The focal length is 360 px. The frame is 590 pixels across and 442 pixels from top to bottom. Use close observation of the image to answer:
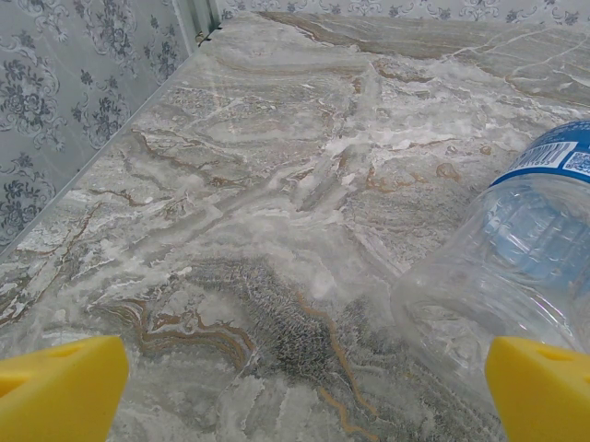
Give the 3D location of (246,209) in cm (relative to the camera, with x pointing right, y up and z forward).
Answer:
(-3.1, 0.7, 21.5)

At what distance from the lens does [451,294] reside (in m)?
0.171

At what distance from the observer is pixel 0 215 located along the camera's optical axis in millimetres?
264

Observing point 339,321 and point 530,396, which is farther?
point 339,321

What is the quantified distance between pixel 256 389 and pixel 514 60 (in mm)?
321

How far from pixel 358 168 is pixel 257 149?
0.071 metres

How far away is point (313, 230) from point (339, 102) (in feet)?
0.413

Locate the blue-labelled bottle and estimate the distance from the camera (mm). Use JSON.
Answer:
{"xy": [516, 267], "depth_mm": 160}

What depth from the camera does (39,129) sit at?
0.281 m

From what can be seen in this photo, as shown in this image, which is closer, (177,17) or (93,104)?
(93,104)

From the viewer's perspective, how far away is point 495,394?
0.294 feet

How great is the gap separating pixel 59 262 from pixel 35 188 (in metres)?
0.124

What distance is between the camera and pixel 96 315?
7.01 inches

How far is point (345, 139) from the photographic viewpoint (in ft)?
0.817

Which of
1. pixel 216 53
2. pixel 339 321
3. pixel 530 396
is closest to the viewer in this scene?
pixel 530 396

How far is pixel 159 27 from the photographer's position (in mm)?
390

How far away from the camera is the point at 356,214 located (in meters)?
0.206

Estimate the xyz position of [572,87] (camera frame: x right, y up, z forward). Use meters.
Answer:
(0.205, 0.100, 0.268)
